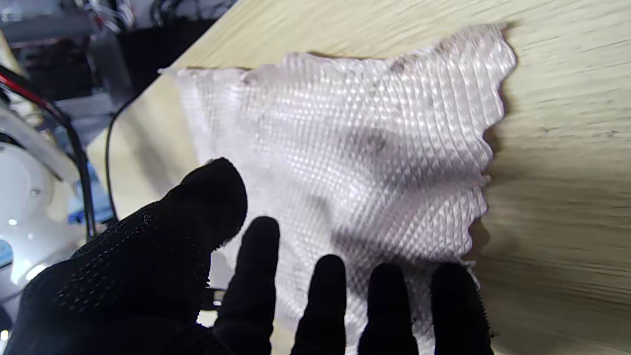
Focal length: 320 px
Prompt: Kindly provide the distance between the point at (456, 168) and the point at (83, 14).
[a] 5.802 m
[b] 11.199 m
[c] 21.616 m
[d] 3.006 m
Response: d

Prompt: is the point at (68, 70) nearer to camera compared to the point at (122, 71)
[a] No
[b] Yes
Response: a

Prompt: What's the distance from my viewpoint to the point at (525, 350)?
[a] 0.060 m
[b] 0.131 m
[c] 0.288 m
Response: b

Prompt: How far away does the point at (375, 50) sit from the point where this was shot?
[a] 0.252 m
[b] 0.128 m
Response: b

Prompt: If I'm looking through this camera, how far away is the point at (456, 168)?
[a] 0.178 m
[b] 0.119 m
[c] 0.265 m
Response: b

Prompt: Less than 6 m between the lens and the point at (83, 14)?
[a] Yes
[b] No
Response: a

